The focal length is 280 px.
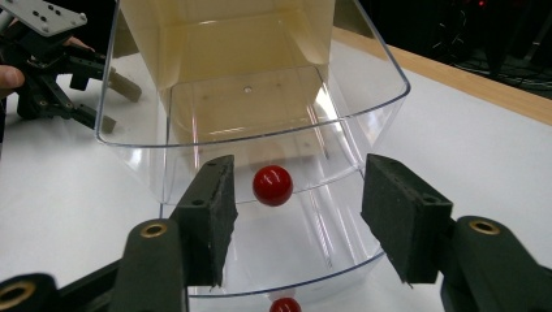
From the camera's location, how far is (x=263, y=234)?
0.228 m

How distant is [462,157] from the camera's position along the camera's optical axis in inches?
10.88

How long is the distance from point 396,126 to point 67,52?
0.399 meters

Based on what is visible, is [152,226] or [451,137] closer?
[152,226]

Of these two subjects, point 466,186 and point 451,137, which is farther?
point 451,137

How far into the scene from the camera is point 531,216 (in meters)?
0.225

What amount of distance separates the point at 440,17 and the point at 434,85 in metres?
1.465

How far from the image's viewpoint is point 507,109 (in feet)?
1.084

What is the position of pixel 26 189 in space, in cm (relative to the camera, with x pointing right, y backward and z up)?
(-24.9, -28.1, -3.4)

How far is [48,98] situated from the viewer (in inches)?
12.05

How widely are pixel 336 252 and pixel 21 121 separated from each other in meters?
0.436

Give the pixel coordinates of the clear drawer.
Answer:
(352, 83)

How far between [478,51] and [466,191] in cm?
211.9

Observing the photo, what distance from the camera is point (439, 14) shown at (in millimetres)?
1486

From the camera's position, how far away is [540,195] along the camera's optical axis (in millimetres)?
239

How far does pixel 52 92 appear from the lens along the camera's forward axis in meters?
0.307

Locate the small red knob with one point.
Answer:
(272, 183)

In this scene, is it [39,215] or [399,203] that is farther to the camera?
[39,215]

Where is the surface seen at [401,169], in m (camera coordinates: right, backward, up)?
(0.039, -0.088, -0.004)
